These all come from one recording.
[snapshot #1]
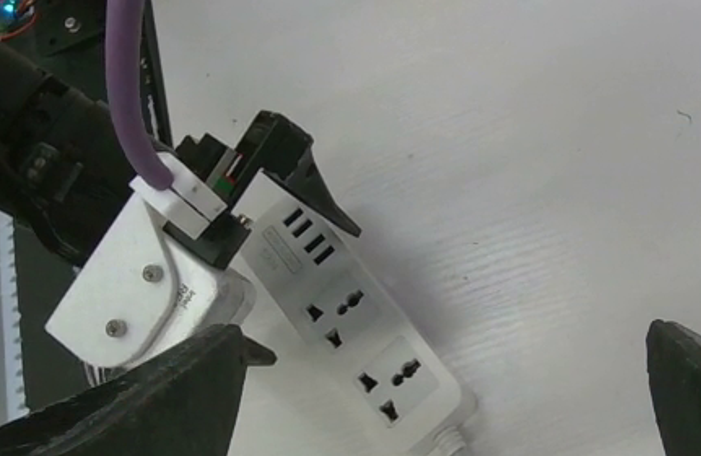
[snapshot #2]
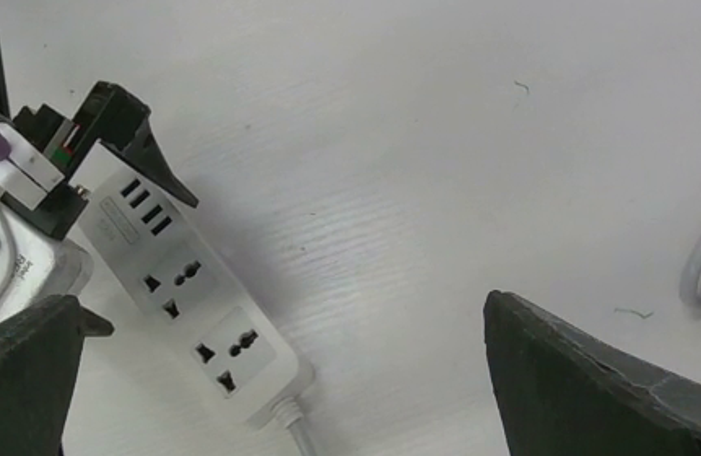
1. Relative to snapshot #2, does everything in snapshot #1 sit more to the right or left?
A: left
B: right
B
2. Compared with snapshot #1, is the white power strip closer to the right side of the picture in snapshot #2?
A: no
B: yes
A
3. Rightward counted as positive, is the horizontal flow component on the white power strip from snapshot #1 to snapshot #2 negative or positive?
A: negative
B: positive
A
